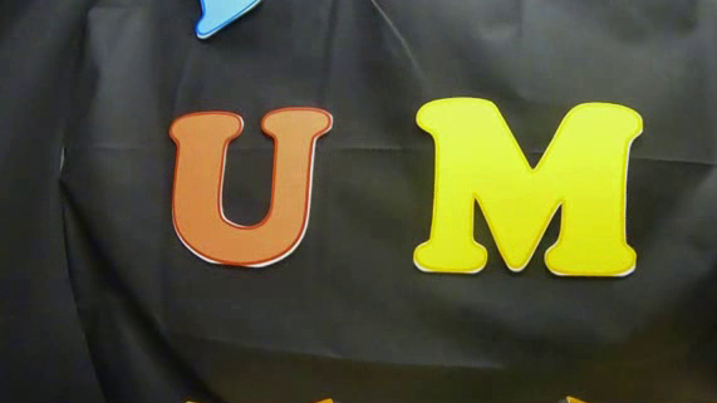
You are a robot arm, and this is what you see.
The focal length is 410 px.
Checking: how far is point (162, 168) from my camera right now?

Point (162, 168) sits about 64.2 cm away.

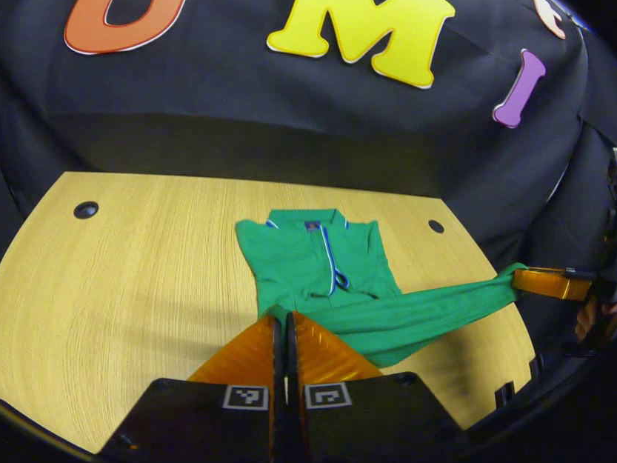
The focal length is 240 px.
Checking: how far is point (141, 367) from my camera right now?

Point (141, 367) sits about 16.7 cm away.

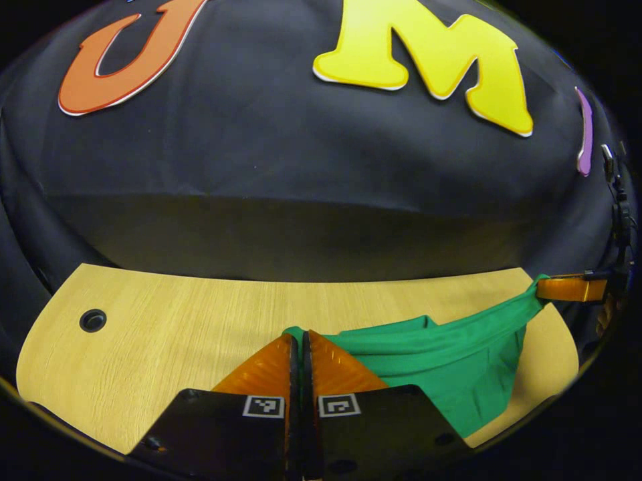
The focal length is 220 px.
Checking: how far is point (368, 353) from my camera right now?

Point (368, 353) sits about 20.1 cm away.

